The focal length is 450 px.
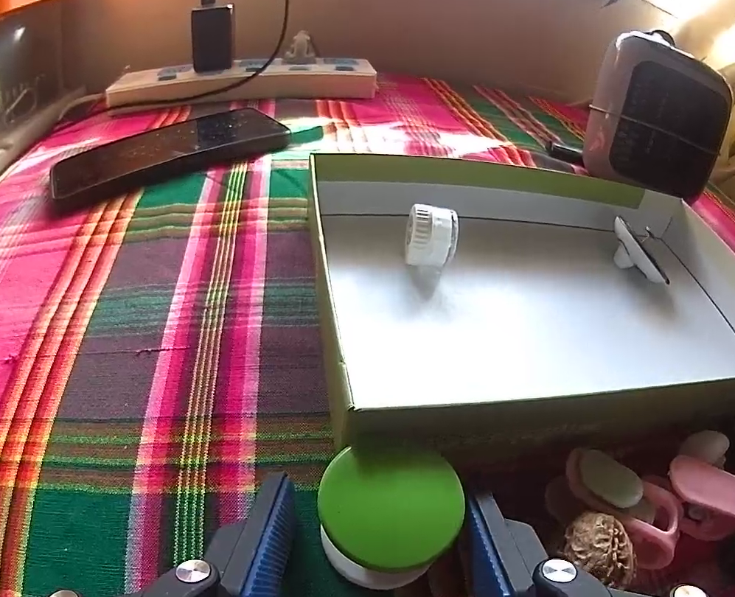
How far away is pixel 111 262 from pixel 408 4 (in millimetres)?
473

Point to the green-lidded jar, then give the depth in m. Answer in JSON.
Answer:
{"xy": [390, 517], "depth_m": 0.090}

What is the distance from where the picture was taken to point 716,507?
10.3 cm

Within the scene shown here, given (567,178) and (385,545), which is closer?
(385,545)

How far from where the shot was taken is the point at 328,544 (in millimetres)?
105

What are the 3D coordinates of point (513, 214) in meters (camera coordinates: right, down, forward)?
(0.081, -0.049, 0.243)

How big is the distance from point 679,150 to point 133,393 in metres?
0.386

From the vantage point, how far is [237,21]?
1.526 feet

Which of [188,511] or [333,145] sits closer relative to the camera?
[188,511]

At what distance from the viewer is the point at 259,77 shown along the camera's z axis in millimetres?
374

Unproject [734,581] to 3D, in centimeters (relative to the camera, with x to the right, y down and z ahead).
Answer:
(13.7, 9.7, 10.1)

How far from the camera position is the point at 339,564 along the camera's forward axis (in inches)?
3.95

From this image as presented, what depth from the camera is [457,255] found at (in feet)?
0.706

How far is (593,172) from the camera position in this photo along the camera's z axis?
32.4cm

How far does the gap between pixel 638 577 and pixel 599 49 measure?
63.2 centimetres

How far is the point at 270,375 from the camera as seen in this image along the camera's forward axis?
0.154 m

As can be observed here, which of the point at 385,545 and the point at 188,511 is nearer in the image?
the point at 385,545

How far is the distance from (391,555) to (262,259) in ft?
0.485
